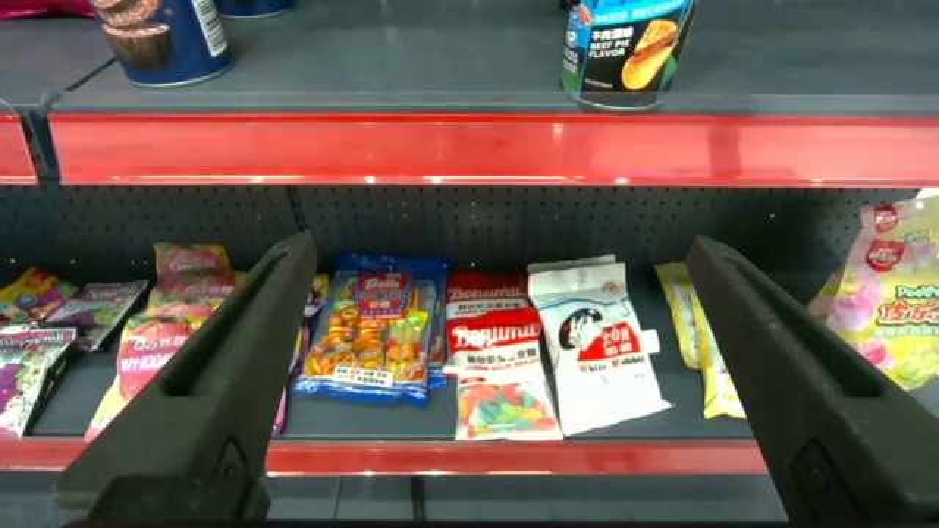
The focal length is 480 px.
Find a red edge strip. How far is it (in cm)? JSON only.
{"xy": [439, 147], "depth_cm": 27.0}
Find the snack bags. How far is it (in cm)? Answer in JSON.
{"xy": [499, 365], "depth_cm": 58.6}
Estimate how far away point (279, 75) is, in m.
0.306
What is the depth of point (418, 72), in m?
0.305
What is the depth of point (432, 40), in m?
0.350
